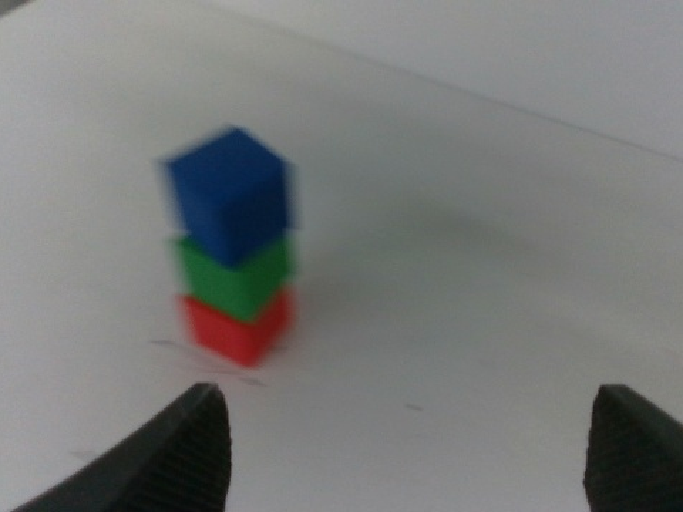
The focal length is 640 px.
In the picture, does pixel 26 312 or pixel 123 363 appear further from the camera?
pixel 26 312

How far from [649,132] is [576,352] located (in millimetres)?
253

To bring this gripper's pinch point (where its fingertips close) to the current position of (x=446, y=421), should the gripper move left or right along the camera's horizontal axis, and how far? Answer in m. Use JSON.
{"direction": "right", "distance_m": 0.054}

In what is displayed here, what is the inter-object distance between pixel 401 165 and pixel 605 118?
0.638ft

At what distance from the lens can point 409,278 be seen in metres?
0.49

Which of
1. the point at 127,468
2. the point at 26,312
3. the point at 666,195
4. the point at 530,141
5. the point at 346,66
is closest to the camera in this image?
the point at 127,468

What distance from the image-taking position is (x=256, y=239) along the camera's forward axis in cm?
36.3

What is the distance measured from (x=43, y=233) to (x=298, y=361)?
0.825 ft

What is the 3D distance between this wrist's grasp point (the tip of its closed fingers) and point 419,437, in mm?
295

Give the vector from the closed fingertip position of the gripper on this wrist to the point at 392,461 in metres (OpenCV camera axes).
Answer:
(0.018, 0.092, 0.271)

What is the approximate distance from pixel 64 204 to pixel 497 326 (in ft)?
1.24

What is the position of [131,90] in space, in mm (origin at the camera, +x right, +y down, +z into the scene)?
(-219, -173, 686)

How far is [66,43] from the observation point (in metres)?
0.76

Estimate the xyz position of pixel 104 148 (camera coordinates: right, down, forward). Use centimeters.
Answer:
(-22.2, -10.1, 61.7)

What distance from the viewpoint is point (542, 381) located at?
1.390 ft

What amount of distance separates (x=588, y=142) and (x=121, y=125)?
1.477ft

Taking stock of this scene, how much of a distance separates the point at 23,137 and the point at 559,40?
50.8cm

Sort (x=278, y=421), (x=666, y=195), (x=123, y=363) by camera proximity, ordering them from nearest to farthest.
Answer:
(x=278, y=421) < (x=123, y=363) < (x=666, y=195)

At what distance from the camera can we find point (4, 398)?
430mm

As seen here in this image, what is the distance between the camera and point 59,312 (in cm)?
48.1

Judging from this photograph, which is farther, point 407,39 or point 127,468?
point 407,39

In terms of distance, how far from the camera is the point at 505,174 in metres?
0.57

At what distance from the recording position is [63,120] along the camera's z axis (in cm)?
65.1

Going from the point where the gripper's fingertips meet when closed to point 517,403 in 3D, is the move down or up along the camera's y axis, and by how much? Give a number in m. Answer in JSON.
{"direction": "down", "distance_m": 0.063}

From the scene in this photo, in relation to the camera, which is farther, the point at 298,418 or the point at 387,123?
the point at 387,123

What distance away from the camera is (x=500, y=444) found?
39.4 centimetres

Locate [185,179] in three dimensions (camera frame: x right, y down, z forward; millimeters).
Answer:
(-81, -40, 341)
